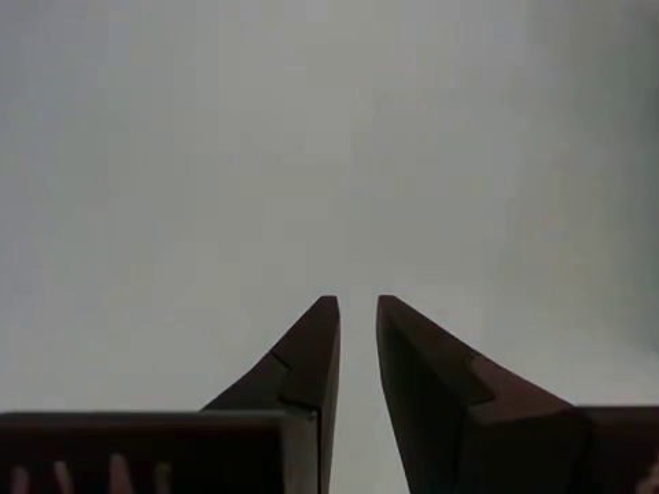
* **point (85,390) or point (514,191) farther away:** point (514,191)
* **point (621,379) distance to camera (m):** 0.289
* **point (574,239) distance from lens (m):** 0.315
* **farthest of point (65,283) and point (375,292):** point (375,292)
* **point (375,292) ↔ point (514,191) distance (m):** 0.132
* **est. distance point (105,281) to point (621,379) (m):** 0.319
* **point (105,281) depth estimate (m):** 0.230
